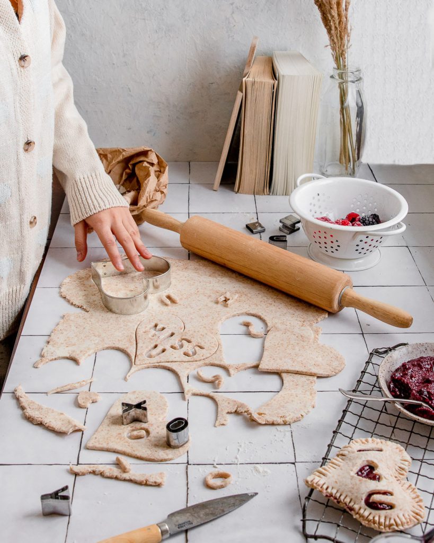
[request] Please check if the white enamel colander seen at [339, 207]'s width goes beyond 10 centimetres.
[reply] Yes.
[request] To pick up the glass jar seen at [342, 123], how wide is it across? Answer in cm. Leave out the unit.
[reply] 6.7
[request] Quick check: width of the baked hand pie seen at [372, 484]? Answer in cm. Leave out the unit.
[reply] 10.1
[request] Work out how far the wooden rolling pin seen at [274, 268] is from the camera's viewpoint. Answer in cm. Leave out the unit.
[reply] 111.8
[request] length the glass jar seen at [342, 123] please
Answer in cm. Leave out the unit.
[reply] 15.8
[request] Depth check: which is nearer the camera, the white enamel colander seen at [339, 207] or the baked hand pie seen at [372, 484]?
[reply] baked hand pie
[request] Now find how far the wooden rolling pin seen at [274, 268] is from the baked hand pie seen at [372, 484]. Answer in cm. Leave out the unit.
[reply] 34.2
